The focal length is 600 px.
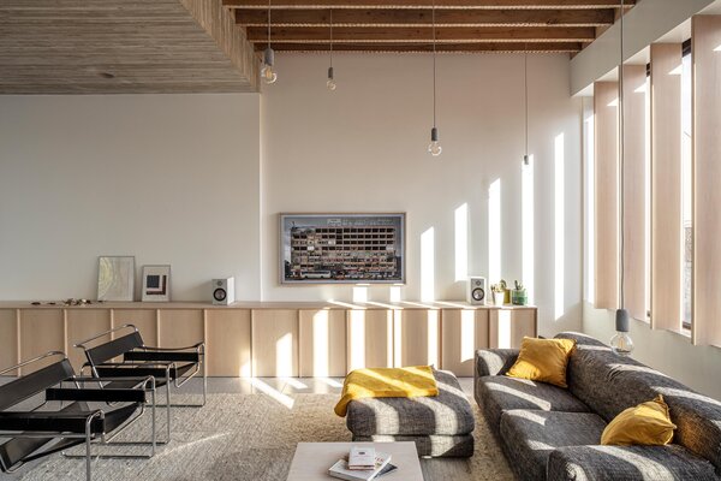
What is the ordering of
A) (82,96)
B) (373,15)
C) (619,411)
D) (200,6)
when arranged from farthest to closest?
(82,96)
(373,15)
(200,6)
(619,411)

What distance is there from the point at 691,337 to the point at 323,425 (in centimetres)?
290

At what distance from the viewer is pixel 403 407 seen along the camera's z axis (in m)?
4.11

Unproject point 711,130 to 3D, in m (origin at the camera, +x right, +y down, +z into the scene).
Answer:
(2.51, -0.79, 4.27)

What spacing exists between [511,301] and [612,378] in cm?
272

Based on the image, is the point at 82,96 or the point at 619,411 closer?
the point at 619,411

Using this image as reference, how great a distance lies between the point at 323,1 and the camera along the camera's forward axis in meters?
5.14

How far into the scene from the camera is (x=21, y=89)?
6645mm

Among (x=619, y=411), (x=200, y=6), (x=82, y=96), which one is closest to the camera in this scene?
(x=619, y=411)

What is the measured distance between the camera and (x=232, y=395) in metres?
5.75

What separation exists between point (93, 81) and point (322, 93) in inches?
96.3

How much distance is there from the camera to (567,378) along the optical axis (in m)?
4.74

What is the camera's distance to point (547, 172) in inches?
274

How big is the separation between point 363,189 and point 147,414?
130 inches

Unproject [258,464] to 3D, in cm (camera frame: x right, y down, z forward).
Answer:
(-70, 154, 411)

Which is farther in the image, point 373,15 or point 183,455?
point 373,15

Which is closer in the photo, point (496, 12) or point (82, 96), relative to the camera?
point (496, 12)

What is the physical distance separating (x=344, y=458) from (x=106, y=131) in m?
5.13

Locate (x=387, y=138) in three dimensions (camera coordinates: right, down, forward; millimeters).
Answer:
(313, -1174, 6902)

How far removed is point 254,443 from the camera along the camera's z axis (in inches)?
178

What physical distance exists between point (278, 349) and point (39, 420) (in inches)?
122

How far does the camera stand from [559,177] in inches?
273

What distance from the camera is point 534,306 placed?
22.4 ft
